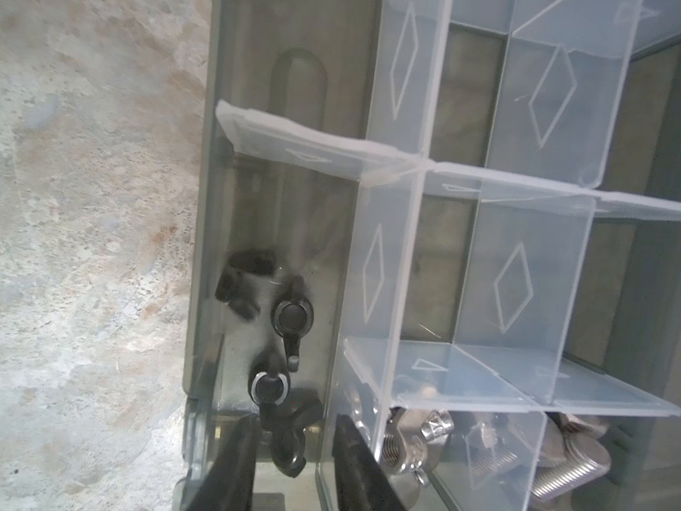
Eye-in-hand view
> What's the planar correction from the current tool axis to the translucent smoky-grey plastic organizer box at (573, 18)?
Jog 4.1 in to the right and 4.4 in up.
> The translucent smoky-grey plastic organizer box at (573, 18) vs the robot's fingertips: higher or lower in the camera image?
The translucent smoky-grey plastic organizer box at (573, 18) is higher in the camera image.
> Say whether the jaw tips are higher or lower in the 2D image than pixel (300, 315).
The jaw tips are lower in the 2D image.
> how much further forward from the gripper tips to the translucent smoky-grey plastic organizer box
Estimated 3.0 in.
